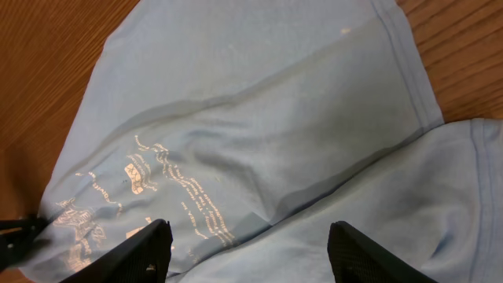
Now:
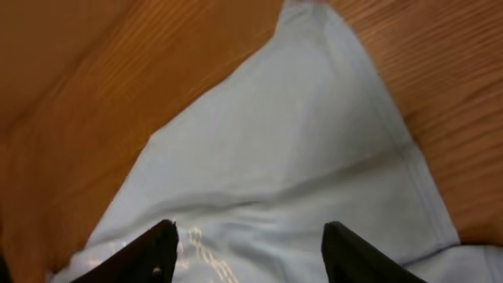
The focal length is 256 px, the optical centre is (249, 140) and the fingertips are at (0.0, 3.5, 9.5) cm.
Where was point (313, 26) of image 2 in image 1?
out of view
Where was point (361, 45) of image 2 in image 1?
out of view
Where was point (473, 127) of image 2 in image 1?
out of view
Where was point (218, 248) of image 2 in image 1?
[185, 160]
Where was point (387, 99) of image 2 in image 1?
out of view
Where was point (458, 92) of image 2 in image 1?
out of view
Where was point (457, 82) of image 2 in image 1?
out of view
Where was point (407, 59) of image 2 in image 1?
out of view
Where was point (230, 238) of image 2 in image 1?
[197, 149]
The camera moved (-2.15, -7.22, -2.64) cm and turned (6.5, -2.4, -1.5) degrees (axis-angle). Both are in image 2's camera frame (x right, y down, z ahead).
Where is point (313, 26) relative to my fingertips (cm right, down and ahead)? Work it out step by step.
Match in image 1: out of view, so can't triangulate
Estimated depth ≈ 23.2 cm
Right of the camera = (x − centre x) × depth ÷ focal length = (313 − 249) × 23.2 ÷ 256 = 5.8 cm
Down from the camera = (y − centre y) × depth ÷ focal length = (26 − 140) × 23.2 ÷ 256 = -10.3 cm
Offset = (right, down, depth) − fingertips = (5.8, -10.3, 23.2) − (0.0, 3.5, 9.5) = (5.8, -13.8, 13.7) cm
Would the fingertips close on that exact spot? no
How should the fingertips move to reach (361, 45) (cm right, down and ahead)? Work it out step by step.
Match in image 1: out of view, so can't triangulate
Estimated depth ≈ 21.8 cm
Right of the camera ≈ 9.7 cm
Down from the camera ≈ -8.2 cm
Offset = (right, down, depth) − fingertips = (9.7, -8.2, 21.8) − (0.0, 3.5, 9.5) = (9.7, -11.7, 12.3) cm
Would the fingertips close on that exact spot? no
